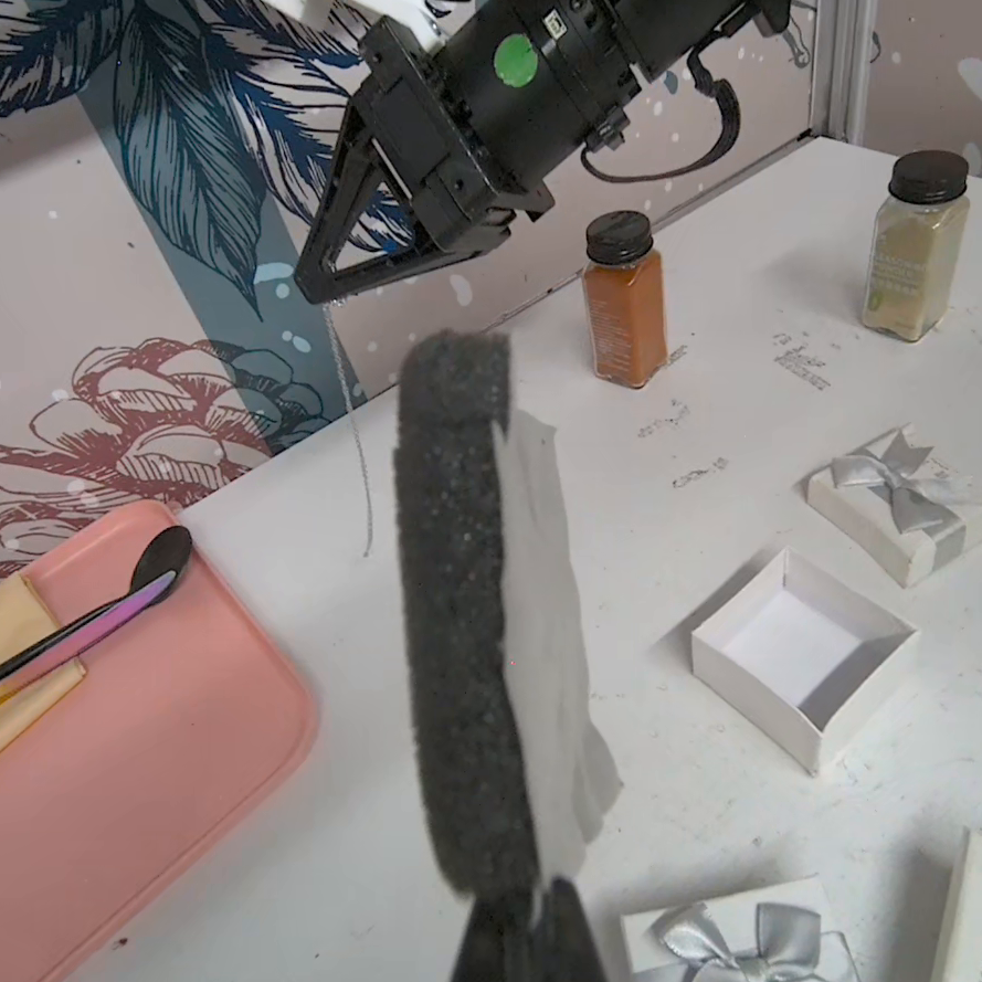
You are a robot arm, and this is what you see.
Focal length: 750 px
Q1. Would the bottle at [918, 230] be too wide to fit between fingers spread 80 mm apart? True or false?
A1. False

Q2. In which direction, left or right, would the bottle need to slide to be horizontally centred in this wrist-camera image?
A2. Left

